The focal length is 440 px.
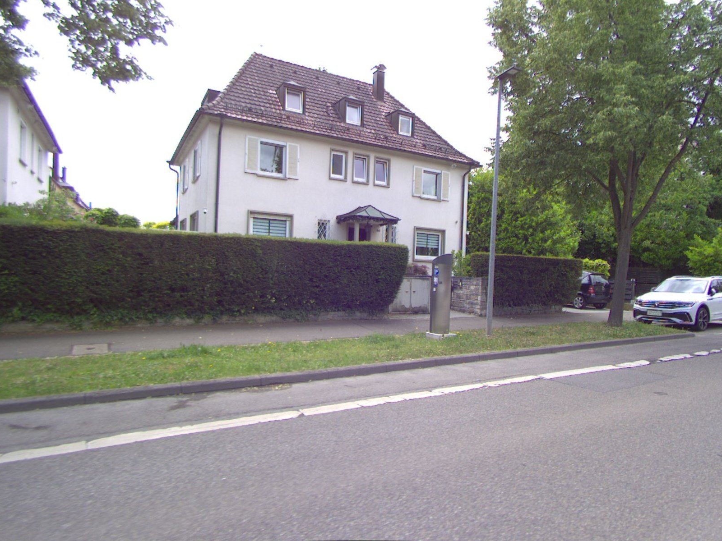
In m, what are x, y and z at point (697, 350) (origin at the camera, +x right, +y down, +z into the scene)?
(7.04, 1.61, 9.25)

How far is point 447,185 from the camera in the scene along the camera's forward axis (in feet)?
73.3

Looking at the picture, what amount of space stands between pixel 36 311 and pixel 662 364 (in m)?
11.6

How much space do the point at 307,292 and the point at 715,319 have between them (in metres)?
14.7

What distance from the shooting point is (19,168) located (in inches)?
640

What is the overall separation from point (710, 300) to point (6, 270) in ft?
61.5

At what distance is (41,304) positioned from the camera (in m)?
8.78

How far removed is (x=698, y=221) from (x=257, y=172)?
24717mm

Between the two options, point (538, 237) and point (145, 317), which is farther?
point (538, 237)

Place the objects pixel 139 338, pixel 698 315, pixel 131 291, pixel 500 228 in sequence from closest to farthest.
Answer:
pixel 139 338, pixel 131 291, pixel 698 315, pixel 500 228

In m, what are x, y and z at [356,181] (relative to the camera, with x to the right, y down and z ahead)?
(-0.22, -3.82, 19.88)

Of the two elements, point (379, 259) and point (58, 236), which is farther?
point (379, 259)

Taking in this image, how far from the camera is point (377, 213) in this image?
61.3ft

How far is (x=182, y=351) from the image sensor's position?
24.1 feet

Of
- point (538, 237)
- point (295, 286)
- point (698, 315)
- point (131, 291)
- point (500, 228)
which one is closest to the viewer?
point (131, 291)

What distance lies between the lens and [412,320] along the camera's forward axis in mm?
12022

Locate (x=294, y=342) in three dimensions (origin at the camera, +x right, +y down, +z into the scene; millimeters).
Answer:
(-1267, 1326, 8444)

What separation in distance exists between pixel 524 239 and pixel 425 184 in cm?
619

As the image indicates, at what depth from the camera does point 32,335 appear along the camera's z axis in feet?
26.6

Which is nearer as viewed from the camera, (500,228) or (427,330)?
(427,330)

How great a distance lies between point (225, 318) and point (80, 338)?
9.88 ft

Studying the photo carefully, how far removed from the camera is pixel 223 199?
56.2 feet

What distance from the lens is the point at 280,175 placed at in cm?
1817
